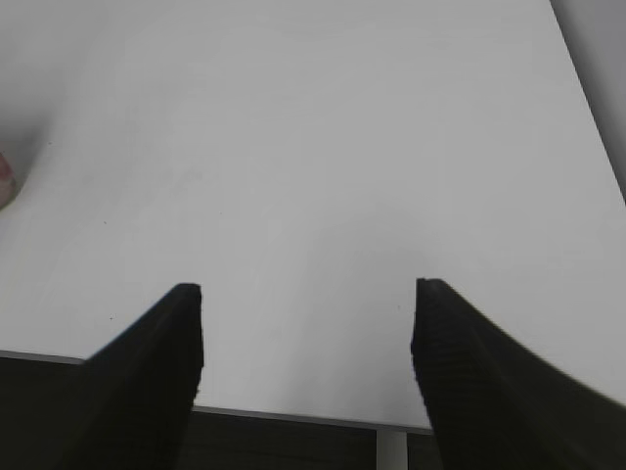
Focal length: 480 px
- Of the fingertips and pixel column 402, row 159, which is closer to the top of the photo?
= Pixel column 402, row 159
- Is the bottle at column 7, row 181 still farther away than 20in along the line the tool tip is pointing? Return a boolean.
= False
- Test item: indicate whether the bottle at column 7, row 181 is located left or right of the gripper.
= left
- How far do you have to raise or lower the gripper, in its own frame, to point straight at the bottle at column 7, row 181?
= 2.9in down
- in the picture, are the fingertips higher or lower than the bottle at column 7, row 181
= Lower
